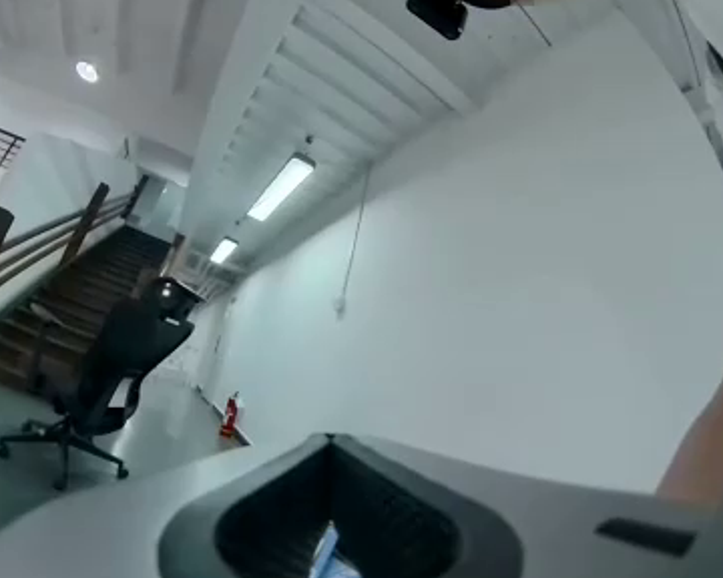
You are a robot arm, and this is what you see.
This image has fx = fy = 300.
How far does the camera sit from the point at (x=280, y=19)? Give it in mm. 1224 mm
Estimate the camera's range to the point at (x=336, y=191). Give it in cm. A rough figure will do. 275 cm
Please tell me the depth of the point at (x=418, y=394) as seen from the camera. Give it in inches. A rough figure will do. 49 in
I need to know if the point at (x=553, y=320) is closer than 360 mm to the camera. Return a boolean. False
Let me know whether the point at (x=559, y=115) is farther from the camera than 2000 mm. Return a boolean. False
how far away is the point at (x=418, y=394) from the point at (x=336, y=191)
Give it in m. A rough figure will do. 2.09 m
